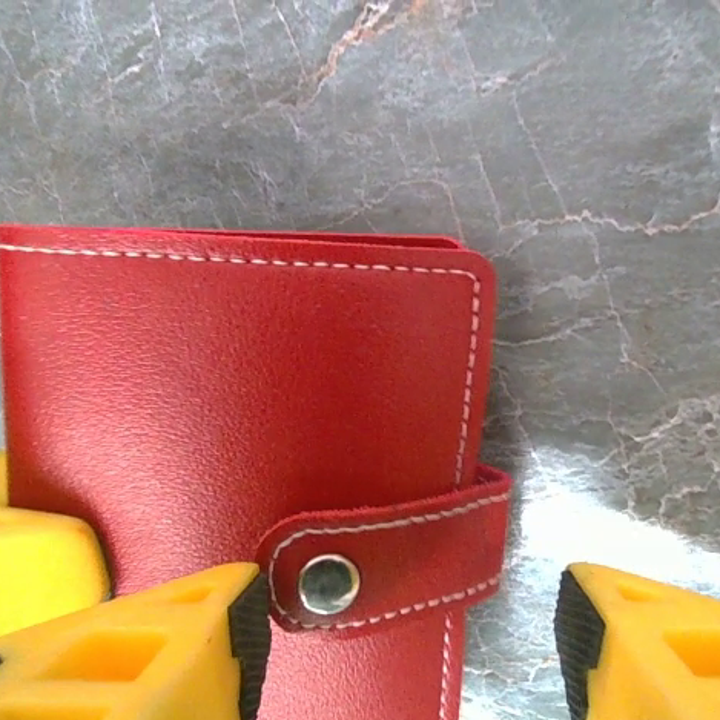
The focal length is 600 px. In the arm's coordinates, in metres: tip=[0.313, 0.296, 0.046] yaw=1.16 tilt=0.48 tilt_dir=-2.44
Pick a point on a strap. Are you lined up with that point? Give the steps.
Strap: pixel (429, 553)
Going straight down, the gripper lands at: (421, 582)
Error right in the image ~ 0.000 m
Error up in the image ~ 0.004 m
Image right, in the arm's axes = (cos(yaw), sin(yaw)) = (cos(1.16), sin(1.16)) = (0.399, 0.917)
Image up, in the arm's axes = (-sin(yaw), cos(yaw)) = (-0.917, 0.399)
Move = error right * image right + error up * image up = 0.000 * (0.399, 0.917) + 0.004 * (-0.917, 0.399) = (-0.004, 0.002) m
Goal = tip + move = (0.313, 0.296) + (-0.004, 0.002) = (0.309, 0.298) m
Distance to move = sqrt((-0.004)**2 + 0.002**2) = 0.004 m
Lined up (within 0.02 m)? 0.004 < 0.02, so yes
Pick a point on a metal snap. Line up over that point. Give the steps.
Metal snap: pixel (330, 576)
Going straight down, the gripper lands at: (421, 582)
Error right in the image ~ -0.011 m
Error up in the image ~ 0.004 m
Image right, in the arm's axes = (cos(yaw), sin(yaw)) = (cos(1.16), sin(1.16)) = (0.399, 0.917)
Image up, in the arm's axes = (-sin(yaw), cos(yaw)) = (-0.917, 0.399)
Move = error right * image right + error up * image up = -0.011 * (0.399, 0.917) + 0.004 * (-0.917, 0.399) = (-0.008, -0.008) m
Goal = tip + move = (0.313, 0.296) + (-0.008, -0.008) = (0.305, 0.288) m
Distance to move = sqrt((-0.008)**2 + (-0.008)**2) = 0.011 m
Lined up already (within 0.02 m)? 0.011 < 0.02, so yes
